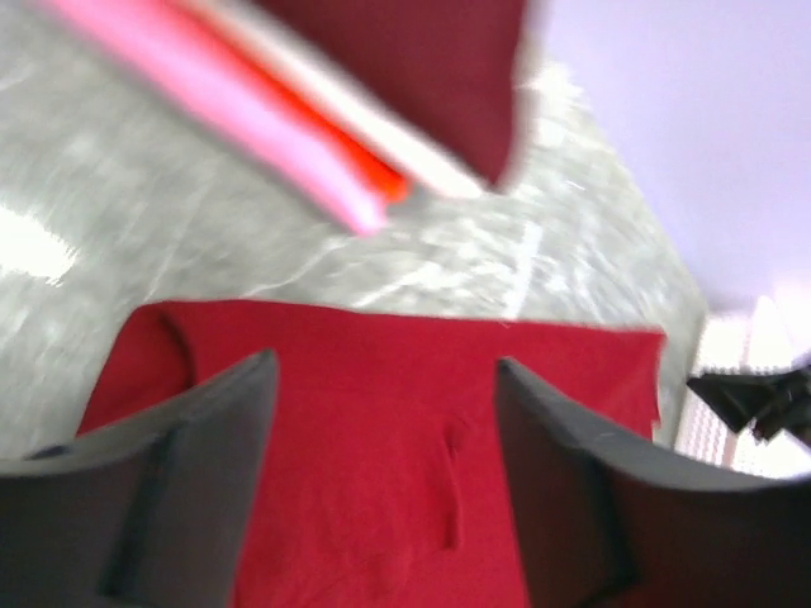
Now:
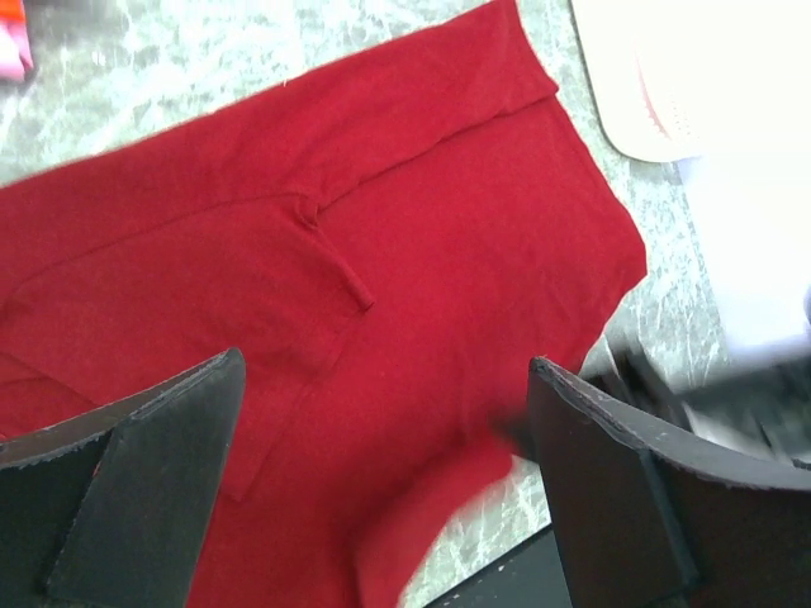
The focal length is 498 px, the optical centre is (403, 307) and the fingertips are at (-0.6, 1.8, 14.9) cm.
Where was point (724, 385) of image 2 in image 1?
out of view
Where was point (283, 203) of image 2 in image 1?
[447, 422]
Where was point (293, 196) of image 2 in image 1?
[458, 420]
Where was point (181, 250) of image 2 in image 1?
[363, 419]
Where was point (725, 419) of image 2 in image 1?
out of view
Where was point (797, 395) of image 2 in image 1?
out of view
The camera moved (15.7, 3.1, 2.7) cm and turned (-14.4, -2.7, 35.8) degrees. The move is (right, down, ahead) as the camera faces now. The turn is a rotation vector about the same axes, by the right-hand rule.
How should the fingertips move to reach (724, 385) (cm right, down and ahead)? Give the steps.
Same point in image 1: out of view, so can't triangulate
Estimated depth ≈ 23.9 cm
Right of the camera ≈ 15.6 cm
Down from the camera ≈ 3.8 cm
Offset = (right, down, depth) − fingertips = (15.6, 3.8, 23.9) − (-0.6, 1.8, 14.9) = (16.2, 2.0, 9.0) cm
Would closing now pinch that exact spot? no
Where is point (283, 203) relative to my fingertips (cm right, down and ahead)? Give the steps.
Same point in image 1: (447, 422)
Lens distortion: small
Corrected for the turn = (447, 422) rotated by (14.4, 2.7, -35.8) degrees = (489, 249)
Parallax in x = 489 − 283 = 206 px
Pixels from centre = 489 − 403 = 86 px
Depth = (focal length × move right − pixels from centre × move ahead) / parallax = (498 × 15.7 − 86 × 2.7) / 206 = (7818.6 − 232.2) / 206 = 7586.4 / 206 = 36.8 cm
Right of the camera = (x − centre x) × depth / focal length = (283 − 403) × 36.8 / 498 = -8.9 cm
Down from the camera = (y − centre y) × depth / focal length = (203 − 307) × 36.8 / 498 = -7.7 cm
Offset = (right, down, depth) − fingertips = (-8.9, -7.7, 36.8) − (-0.6, 1.8, 14.9) = (-8.3, -9.5, 21.9) cm
Would closing now pinch that exact spot? no
